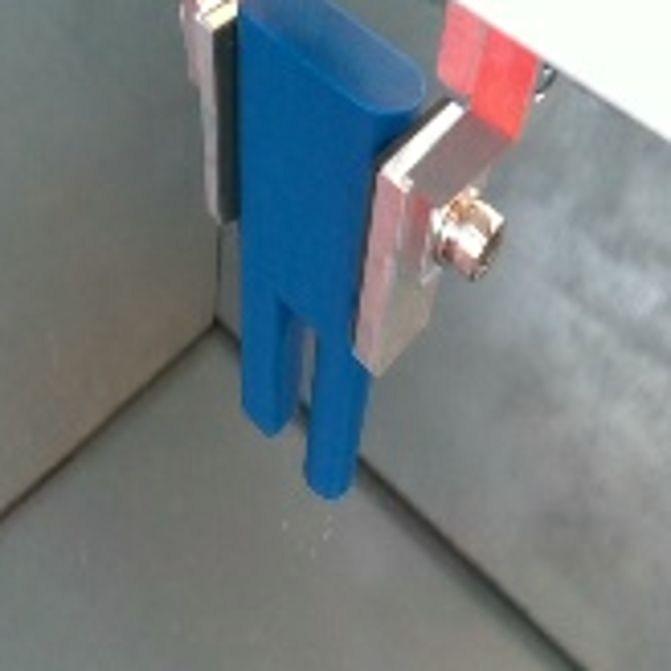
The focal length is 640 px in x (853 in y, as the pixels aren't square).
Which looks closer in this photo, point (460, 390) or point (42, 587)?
point (42, 587)

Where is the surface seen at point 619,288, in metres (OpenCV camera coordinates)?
(0.148, -0.018, 0.352)

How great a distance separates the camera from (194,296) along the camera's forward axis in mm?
417

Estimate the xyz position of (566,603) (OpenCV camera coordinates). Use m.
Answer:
(0.120, 0.106, 0.342)

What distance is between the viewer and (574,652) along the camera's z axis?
33.8cm

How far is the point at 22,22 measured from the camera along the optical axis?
1.147 feet

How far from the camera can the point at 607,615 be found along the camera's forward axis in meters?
0.34

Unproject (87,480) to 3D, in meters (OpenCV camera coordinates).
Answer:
(-0.143, 0.063, 0.356)

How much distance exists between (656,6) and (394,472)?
320mm

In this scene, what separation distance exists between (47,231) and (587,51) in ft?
1.11

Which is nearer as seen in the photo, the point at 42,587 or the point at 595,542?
the point at 42,587

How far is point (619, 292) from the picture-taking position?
352mm

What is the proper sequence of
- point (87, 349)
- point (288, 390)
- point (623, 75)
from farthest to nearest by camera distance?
point (87, 349) > point (288, 390) > point (623, 75)

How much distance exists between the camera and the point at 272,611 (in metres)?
0.33

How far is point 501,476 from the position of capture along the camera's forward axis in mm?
359

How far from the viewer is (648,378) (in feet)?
1.13

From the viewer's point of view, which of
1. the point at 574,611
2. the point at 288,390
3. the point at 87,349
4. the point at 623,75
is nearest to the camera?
the point at 623,75

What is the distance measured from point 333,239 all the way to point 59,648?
0.26 meters

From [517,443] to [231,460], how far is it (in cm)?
16.3

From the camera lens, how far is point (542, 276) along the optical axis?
0.36 meters

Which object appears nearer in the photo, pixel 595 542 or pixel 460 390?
pixel 595 542

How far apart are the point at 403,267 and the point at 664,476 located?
0.27 meters

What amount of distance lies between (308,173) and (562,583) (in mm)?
276
